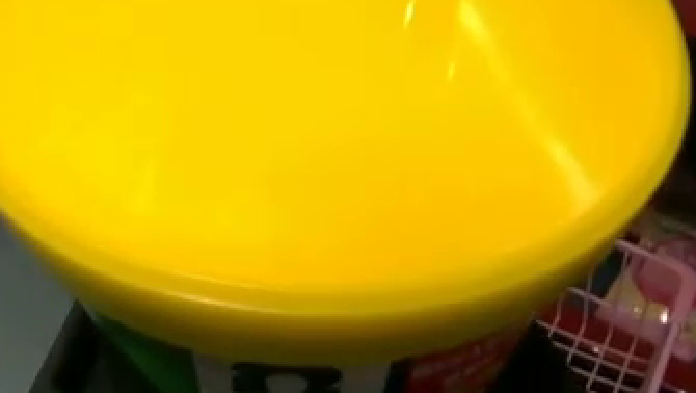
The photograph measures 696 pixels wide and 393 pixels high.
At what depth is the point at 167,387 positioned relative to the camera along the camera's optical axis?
66mm

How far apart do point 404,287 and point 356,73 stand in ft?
0.062

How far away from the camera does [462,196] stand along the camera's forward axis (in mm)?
54

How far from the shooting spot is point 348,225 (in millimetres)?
51

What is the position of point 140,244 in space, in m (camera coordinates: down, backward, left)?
(0.004, -0.049, 0.016)

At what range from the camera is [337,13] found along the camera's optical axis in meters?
0.059

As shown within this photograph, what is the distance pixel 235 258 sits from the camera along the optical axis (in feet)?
0.160

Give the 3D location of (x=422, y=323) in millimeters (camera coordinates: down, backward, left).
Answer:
(9, -50, -5)

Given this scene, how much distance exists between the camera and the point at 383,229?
52 millimetres

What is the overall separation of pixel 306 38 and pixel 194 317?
26 mm

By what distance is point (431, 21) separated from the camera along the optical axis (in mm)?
60

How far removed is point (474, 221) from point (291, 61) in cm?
2.0

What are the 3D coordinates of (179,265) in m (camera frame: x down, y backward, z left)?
(0.005, -0.048, 0.012)

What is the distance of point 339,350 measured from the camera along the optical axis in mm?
51

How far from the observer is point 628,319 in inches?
33.38
